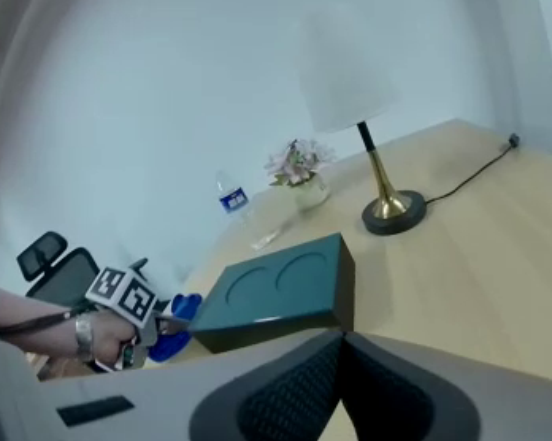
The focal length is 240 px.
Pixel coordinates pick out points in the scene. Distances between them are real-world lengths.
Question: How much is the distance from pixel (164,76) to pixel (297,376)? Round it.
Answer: Roughly 136cm.

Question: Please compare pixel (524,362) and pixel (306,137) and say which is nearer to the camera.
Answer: Pixel (524,362).

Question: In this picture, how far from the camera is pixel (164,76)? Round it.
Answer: Roughly 106cm.

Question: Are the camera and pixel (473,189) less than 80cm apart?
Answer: Yes.

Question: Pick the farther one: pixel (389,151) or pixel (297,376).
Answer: Pixel (389,151).

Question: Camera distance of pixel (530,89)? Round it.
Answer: Roughly 50cm.

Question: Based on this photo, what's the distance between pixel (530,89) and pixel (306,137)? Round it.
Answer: Roughly 97cm.

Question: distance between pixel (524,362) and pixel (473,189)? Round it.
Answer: Roughly 35cm.

